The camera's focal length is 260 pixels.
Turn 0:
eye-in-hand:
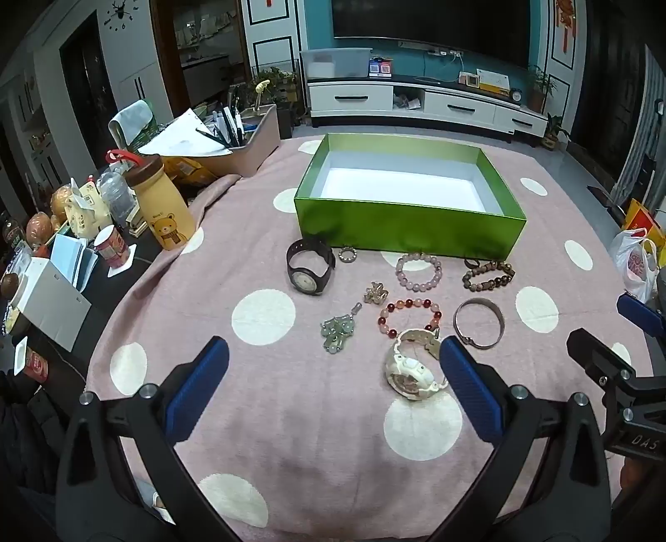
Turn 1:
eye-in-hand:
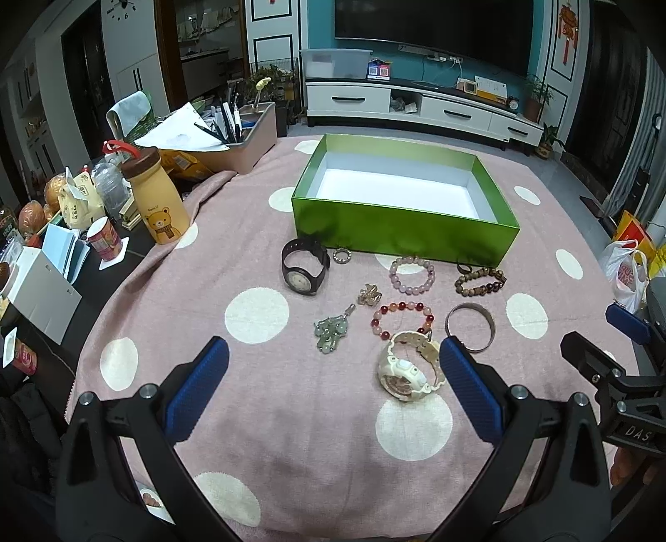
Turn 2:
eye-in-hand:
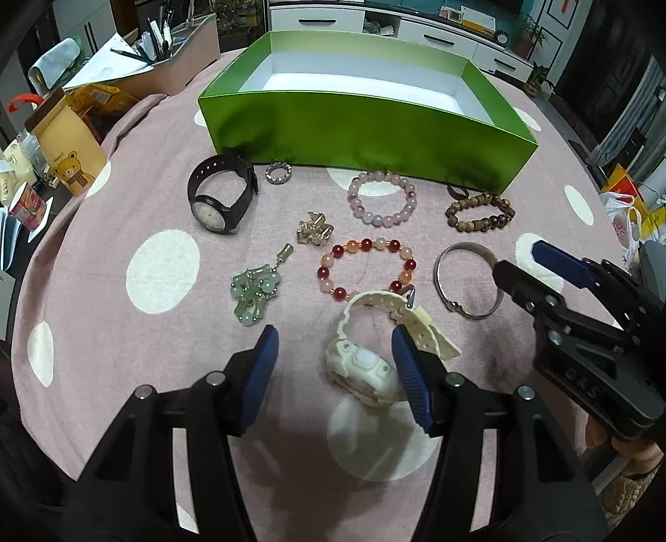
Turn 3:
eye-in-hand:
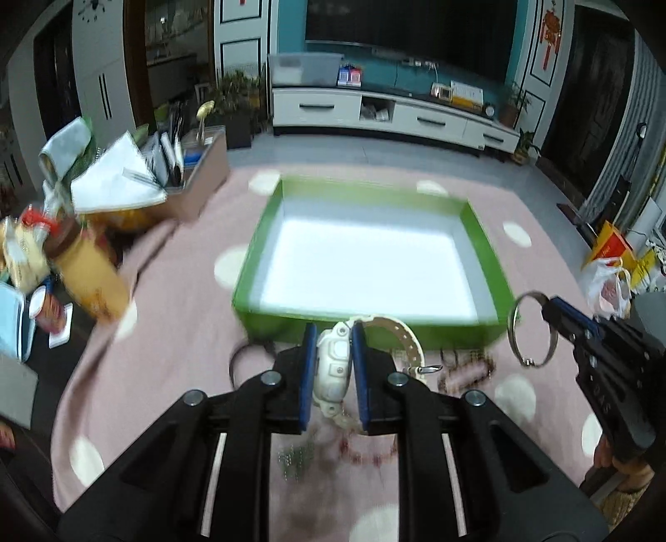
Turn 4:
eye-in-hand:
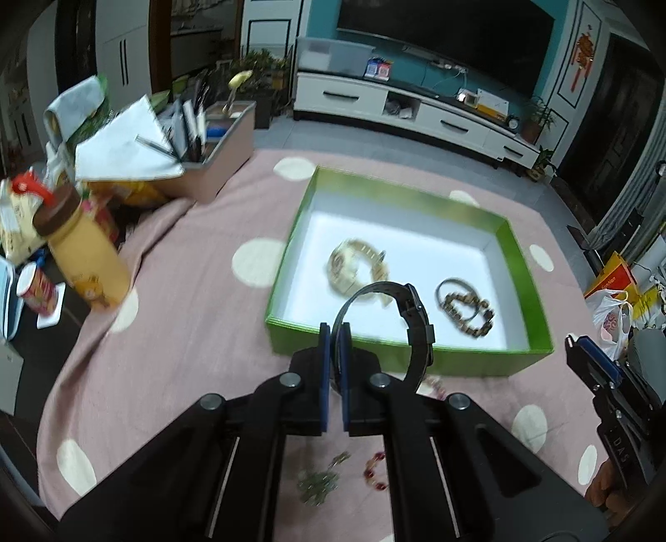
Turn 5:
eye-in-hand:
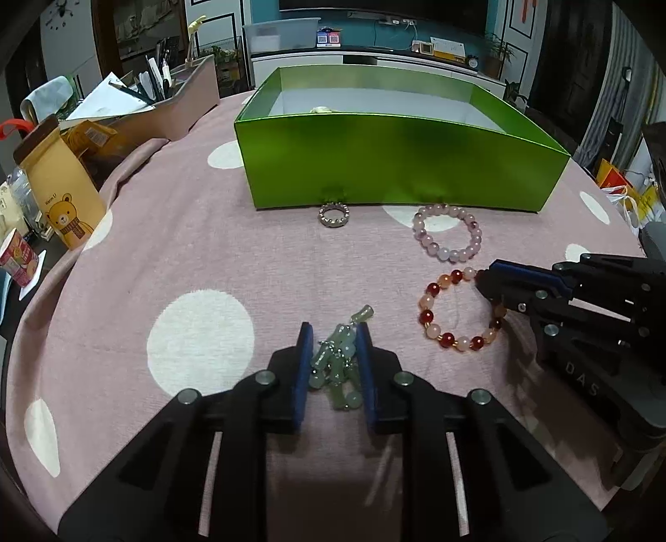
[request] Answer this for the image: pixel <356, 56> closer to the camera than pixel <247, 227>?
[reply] Nope
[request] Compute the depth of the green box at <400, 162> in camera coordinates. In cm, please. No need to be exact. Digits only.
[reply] 16
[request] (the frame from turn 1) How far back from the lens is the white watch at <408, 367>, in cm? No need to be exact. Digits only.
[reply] 18
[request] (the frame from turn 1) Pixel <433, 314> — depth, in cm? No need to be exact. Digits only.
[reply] 26
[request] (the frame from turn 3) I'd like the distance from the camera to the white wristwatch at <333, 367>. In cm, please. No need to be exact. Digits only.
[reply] 10
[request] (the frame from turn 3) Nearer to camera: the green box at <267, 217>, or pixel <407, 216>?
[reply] green box at <267, 217>
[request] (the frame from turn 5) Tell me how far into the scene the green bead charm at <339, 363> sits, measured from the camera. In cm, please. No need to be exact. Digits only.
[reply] 12
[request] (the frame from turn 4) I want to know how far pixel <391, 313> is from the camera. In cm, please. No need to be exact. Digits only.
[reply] 27
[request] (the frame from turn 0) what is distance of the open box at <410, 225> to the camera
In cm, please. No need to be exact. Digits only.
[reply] 27
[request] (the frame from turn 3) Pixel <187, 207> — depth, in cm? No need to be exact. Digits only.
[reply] 35
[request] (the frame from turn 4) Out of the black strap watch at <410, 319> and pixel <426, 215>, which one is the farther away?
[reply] pixel <426, 215>
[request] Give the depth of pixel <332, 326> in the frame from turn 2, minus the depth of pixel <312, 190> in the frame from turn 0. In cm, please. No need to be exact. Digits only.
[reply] -19
